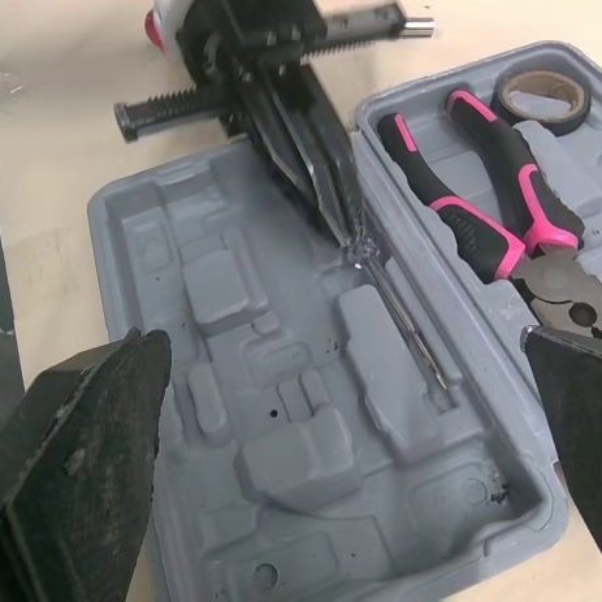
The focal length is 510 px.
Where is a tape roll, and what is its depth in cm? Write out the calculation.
Location: (542, 95)
Edge pixels: (496, 88), (588, 111)
Apparent size = √((588 - 496)² + (111 - 88)²) = 95 px
True size ≈ 4.3 cm
Distance = focal length × true size / apparent size = 510 × 4.3 / 95 = 23.1 cm
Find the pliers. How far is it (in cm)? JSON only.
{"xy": [568, 299], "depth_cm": 17.9}
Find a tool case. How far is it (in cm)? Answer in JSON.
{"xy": [323, 475], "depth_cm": 15.7}
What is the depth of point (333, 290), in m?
0.198
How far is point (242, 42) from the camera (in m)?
0.172
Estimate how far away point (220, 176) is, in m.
0.235
